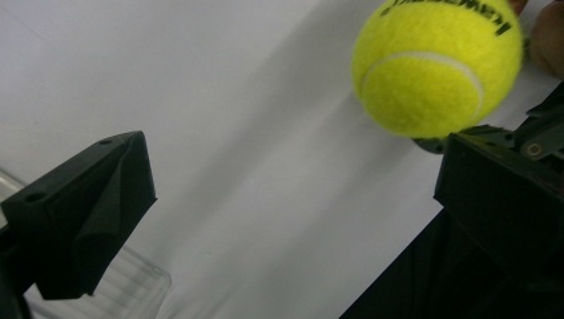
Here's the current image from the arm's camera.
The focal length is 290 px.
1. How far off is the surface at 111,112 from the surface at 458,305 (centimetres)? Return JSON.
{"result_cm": 30.6}
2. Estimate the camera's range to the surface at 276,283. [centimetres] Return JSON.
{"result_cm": 21.7}
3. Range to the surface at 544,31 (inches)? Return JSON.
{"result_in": 6.6}
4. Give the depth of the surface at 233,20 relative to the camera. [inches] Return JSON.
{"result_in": 7.3}
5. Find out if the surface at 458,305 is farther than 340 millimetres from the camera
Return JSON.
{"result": false}
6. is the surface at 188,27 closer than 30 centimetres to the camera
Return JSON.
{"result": true}
